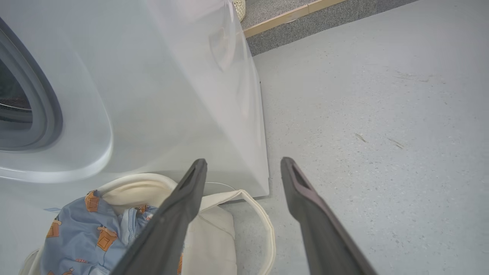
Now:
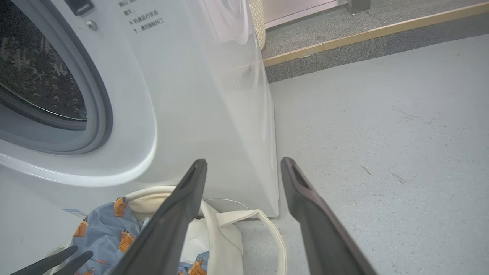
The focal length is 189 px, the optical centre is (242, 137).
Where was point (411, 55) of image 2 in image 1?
[404, 11]
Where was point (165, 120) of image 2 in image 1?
[110, 95]
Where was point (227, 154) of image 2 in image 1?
[196, 131]
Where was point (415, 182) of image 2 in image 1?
[413, 146]
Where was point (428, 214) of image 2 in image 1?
[428, 178]
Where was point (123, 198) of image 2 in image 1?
[94, 192]
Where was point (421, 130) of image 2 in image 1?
[418, 89]
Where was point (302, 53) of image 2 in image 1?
[286, 18]
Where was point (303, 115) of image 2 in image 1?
[291, 86]
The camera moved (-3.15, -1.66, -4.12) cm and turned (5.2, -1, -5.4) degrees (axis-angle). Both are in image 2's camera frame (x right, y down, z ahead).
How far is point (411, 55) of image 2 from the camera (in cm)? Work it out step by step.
Same point in image 1: (404, 11)
Lens distortion: too large to triangulate
Depth ~ 72.7 cm
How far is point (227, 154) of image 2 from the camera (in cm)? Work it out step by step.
Same point in image 1: (196, 131)
Lens distortion: small
Corrected for the turn = (196, 131) rotated by (-5.2, 1, 5.4) degrees = (199, 144)
Disparity in x = 199 - 227 = -28 px
Pixels from centre = 199 - 242 = -43 px
Depth = (focal length * move right - pixels from centre * move ahead) / disparity = (189 * (-3.15) - (-43) * (-4.12)) / (-28) = (-595.35 - 177.16) / (-28) = -772.51 / (-28) = 27.6 cm
